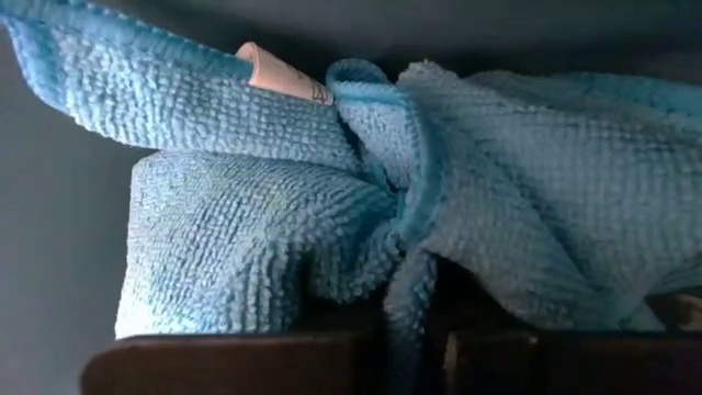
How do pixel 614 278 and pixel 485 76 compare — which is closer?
pixel 614 278

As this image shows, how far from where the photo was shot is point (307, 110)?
0.099 metres

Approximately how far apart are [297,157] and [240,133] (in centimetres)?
1.7

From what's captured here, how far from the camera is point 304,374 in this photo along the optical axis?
0.035m

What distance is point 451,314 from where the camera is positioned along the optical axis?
0.213 ft

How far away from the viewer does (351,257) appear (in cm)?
7.7

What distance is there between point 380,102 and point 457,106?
0.020 meters

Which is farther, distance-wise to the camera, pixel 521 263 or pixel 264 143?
pixel 264 143

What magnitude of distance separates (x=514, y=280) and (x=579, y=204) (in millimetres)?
25

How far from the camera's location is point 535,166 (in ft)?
0.268

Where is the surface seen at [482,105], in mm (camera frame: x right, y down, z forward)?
(31, -23, 89)

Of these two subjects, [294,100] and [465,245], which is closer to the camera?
[465,245]

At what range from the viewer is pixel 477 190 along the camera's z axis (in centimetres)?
7.4

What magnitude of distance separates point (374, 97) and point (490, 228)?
0.044 meters

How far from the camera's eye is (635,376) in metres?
0.036

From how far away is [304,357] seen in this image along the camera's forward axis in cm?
3.5

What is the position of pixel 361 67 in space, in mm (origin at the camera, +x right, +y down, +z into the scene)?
(1, -41, 112)

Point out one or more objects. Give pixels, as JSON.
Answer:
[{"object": "blue towel", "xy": [405, 291]}]
